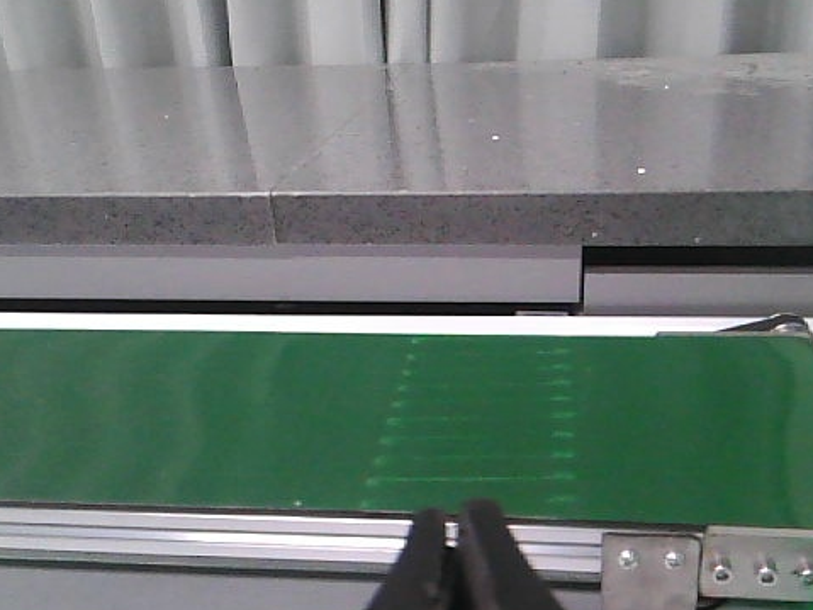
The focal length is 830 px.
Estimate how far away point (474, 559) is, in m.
0.096
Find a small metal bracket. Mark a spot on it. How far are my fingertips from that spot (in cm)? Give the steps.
Where the fingertips would meet: pixel (466, 568), depth ≈ 11.7 cm
Small metal bracket: pixel (649, 568), depth ≈ 29.3 cm
Ahead = object depth - fingertip depth = 29.3 - 11.7 = 17.6 cm
Right of the fingertips ≈ 6.5 cm
Down from the fingertips ≈ 4.7 cm
Total distance = √(ahead² + right² + down²) = √(17.6² + 6.5² + 4.7²) = 19.3 cm
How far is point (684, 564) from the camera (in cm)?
29.1
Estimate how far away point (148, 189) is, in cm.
60.0
